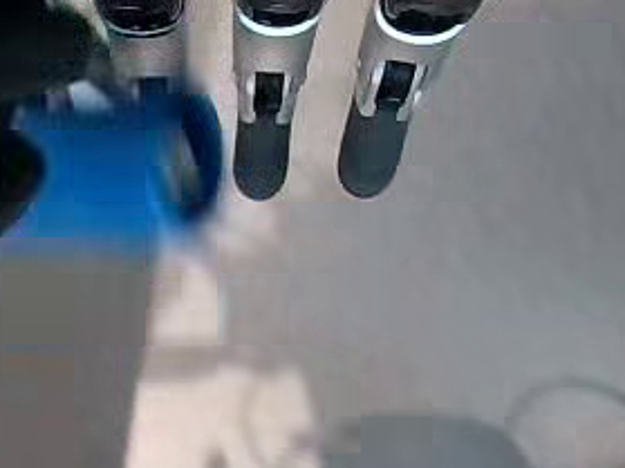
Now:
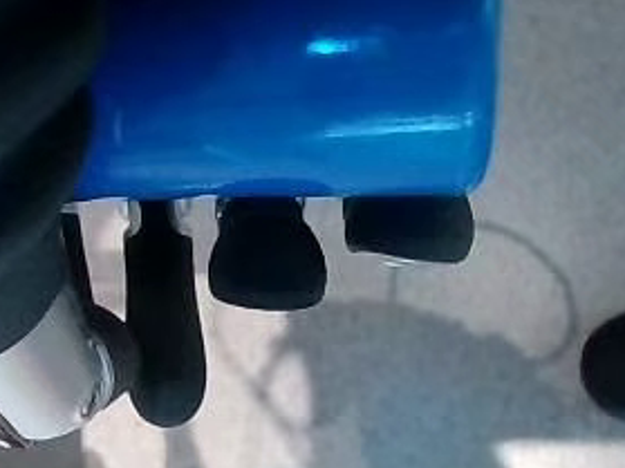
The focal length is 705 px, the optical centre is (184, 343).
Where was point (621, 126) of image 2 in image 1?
out of view
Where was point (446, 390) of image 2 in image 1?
out of view
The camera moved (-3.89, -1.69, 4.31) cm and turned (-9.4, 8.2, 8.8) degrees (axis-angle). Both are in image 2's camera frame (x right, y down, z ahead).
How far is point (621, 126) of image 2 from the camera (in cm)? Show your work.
Match in image 1: out of view, so can't triangulate
Depth ≈ 39.8 cm
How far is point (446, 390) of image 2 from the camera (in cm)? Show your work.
Match in image 1: out of view, so can't triangulate
Depth ≈ 42.6 cm
